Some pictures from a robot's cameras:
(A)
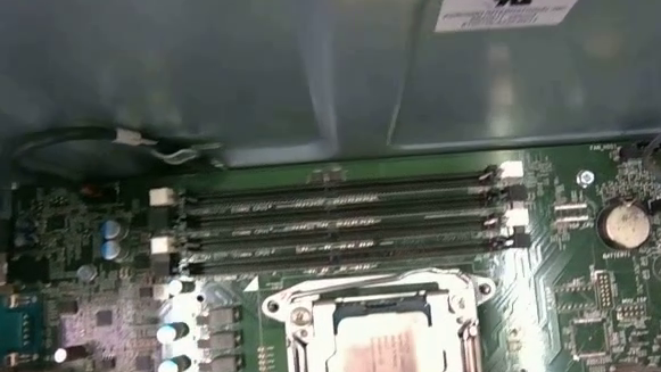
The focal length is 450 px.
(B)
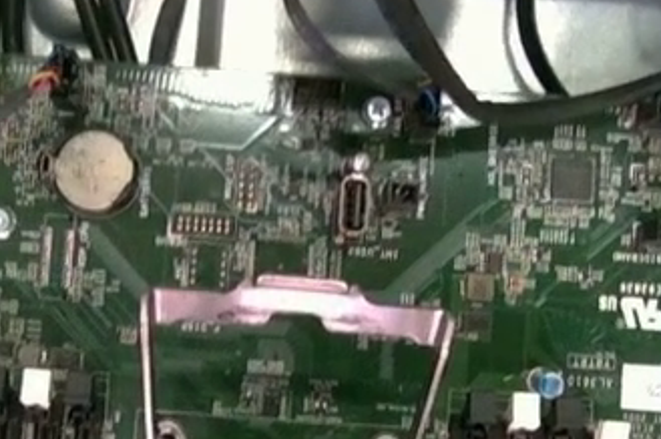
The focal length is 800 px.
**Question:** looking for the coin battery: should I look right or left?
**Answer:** left

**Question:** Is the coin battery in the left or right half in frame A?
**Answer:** right

